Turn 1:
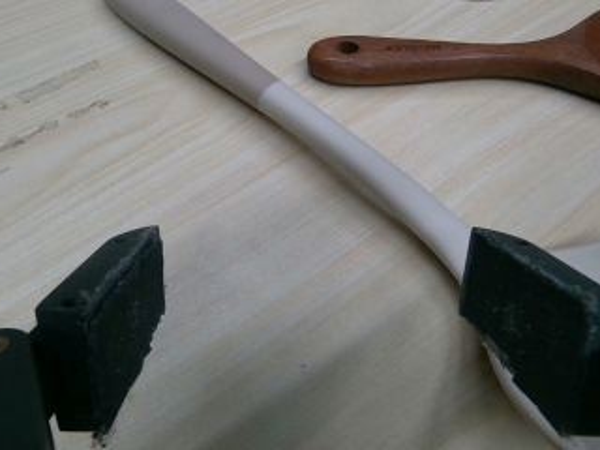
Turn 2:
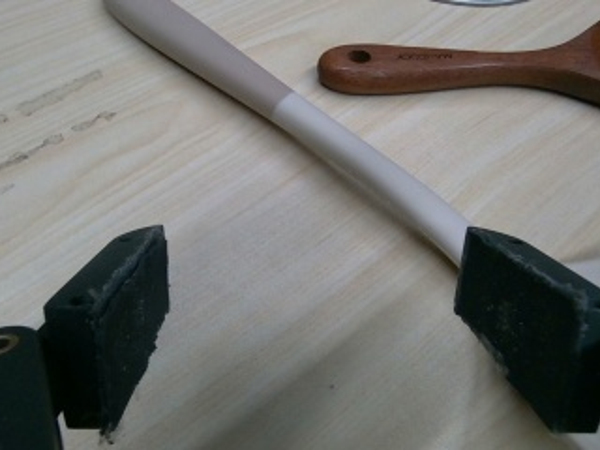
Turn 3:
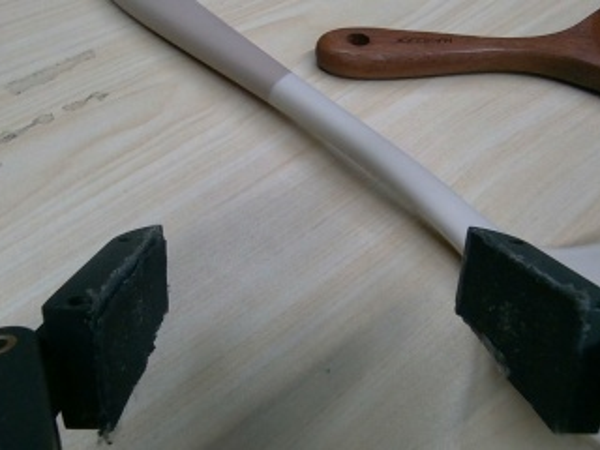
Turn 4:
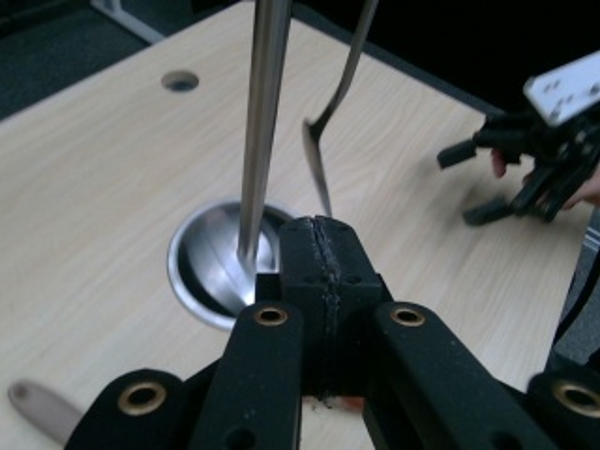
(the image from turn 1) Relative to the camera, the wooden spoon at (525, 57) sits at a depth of 18.5 centimetres.
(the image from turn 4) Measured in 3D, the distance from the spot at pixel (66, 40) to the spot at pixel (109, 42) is 17.1 centimetres.
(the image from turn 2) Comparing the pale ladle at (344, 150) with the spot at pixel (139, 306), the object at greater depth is the pale ladle at (344, 150).
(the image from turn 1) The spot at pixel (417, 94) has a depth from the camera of 18.8 centimetres.
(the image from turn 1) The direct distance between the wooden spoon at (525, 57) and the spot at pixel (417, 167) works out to 7.5 centimetres.
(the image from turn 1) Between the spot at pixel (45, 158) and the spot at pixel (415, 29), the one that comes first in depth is the spot at pixel (45, 158).
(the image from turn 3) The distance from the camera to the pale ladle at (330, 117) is 15.3 centimetres.
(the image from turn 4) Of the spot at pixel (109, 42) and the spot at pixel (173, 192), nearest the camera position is the spot at pixel (173, 192).
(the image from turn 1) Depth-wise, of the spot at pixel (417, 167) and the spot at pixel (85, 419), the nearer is the spot at pixel (85, 419).
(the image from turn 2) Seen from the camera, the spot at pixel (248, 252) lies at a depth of 14.6 centimetres.
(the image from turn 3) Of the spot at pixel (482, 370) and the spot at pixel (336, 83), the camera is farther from the spot at pixel (336, 83).
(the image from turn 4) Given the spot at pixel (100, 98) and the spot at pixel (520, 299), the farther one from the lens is the spot at pixel (100, 98).
